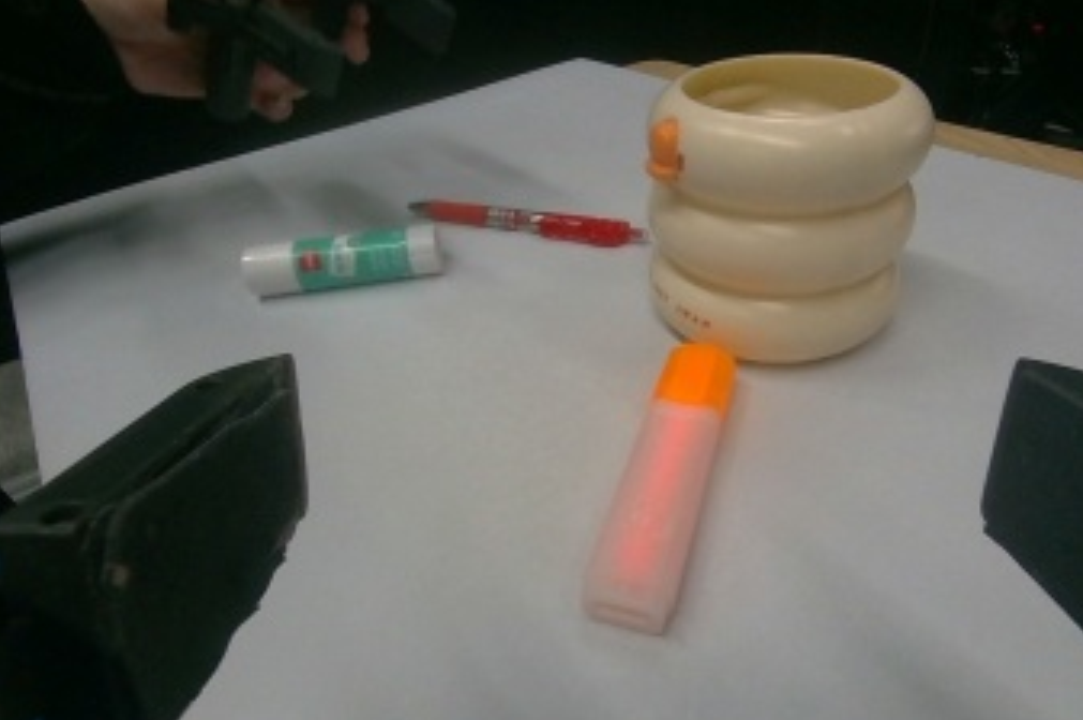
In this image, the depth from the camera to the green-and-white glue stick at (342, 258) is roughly 14 inches.
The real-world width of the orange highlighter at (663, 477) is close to 1 inch.
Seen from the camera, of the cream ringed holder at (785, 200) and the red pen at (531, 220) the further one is the red pen.
